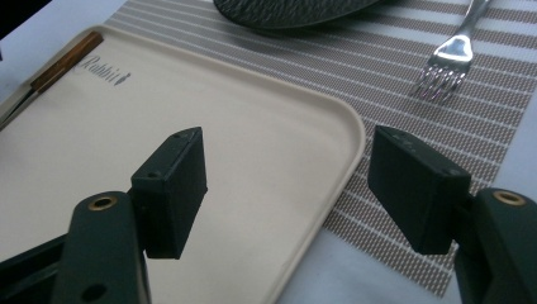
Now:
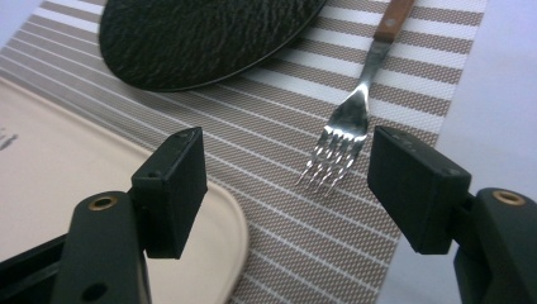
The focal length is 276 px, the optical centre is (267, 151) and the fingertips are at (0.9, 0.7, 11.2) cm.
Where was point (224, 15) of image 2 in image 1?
out of view
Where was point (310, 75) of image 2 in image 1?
[410, 24]
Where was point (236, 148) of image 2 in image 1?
[340, 79]
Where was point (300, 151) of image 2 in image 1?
[404, 80]
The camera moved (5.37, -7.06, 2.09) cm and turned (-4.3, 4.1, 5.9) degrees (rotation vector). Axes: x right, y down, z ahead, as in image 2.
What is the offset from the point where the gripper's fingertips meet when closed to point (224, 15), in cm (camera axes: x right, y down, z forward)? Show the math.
Same point in image 1: out of view, so can't triangulate
Depth: about 21.9 cm
Right of the camera = (x - centre x) * depth / focal length = (224 - 267) * 21.9 / 276 = -3.4 cm
Down from the camera = (y - centre y) * depth / focal length = (15 - 151) * 21.9 / 276 = -10.8 cm
Offset = (right, down, depth) - fingertips = (-3.4, -10.8, 21.9) - (0.9, 0.7, 11.2) = (-4.3, -11.5, 10.7) cm
Would the fingertips close on that exact spot? no
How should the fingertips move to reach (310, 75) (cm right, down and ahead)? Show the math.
Same point in image 1: (410, 24)
Lens distortion: small
With the camera's turn undone = (410, 24) rotated by (4.3, -4.1, -5.9) degrees = (376, -11)
Disparity in y = -11 - 75 = -86 px
Pixels from centre = -11 - 151 = -162 px
Depth = (focal length * move down - pixels from centre * move ahead) / disparity = (276 * (-7.06) - (-162) * 2.09) / (-86) = (-1948.56 - (-338.58)) / (-86) = -1609.98 / (-86) = 18.7 cm
Right of the camera = (x - centre x) * depth / focal length = (310 - 267) * 18.7 / 276 = 2.9 cm
Down from the camera = (y - centre y) * depth / focal length = (75 - 151) * 18.7 / 276 = -5.1 cm
Offset = (right, down, depth) - fingertips = (2.9, -5.1, 18.7) - (0.9, 0.7, 11.2) = (2.0, -5.8, 7.5) cm
Would the fingertips close on that exact spot? no
